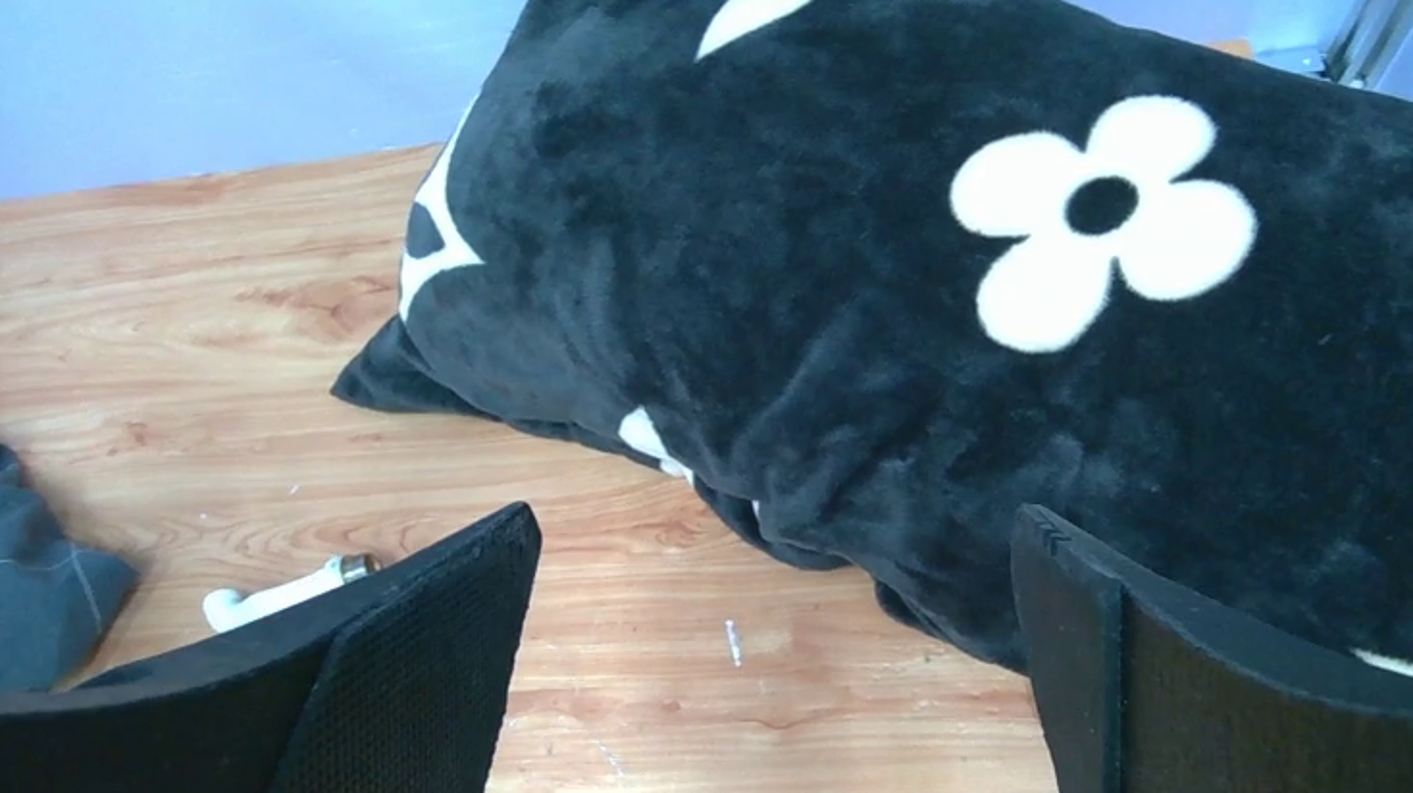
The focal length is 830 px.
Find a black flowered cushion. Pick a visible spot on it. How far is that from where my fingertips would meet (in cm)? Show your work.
Where the fingertips would meet: pixel (775, 527), depth ≈ 14.9 cm
Black flowered cushion: pixel (892, 245), depth ≈ 31.8 cm
Ahead = object depth - fingertip depth = 31.8 - 14.9 = 16.9 cm
Right of the fingertips ≈ 3.8 cm
Down from the fingertips ≈ -8.6 cm
Distance = √(ahead² + right² + down²) = √(16.9² + 3.8² + (-8.6)²) = 19.3 cm
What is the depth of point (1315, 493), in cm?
27.4
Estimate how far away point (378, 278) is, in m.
0.614
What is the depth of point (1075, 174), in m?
0.303
